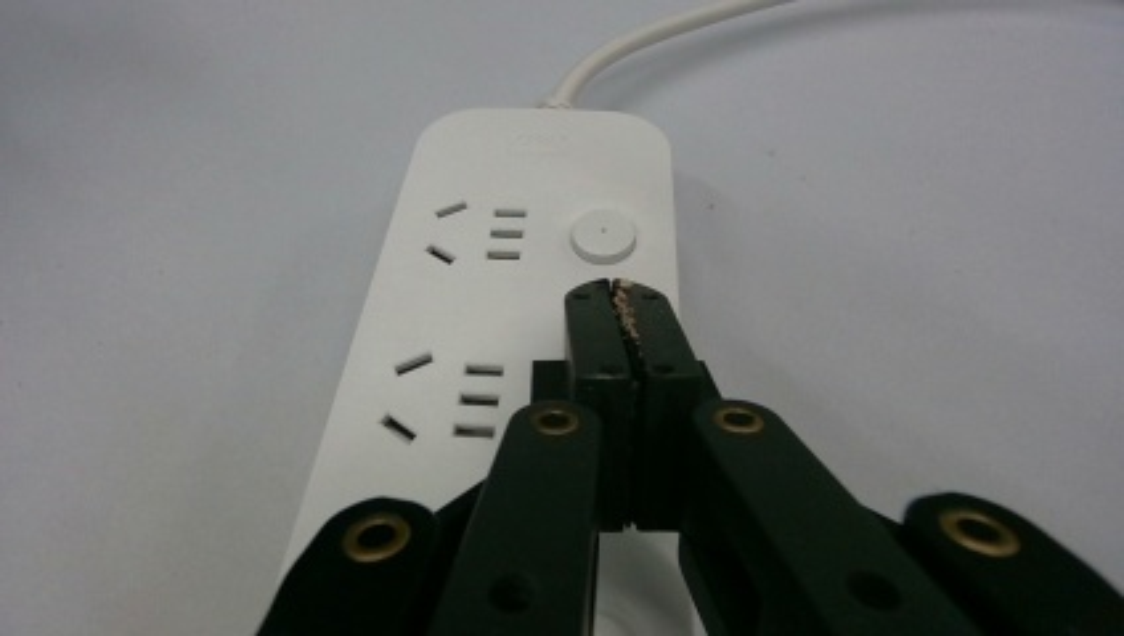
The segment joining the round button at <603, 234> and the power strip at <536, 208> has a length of 1.8 cm.
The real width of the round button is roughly 1.4 cm.
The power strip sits 13.4 cm from the camera.
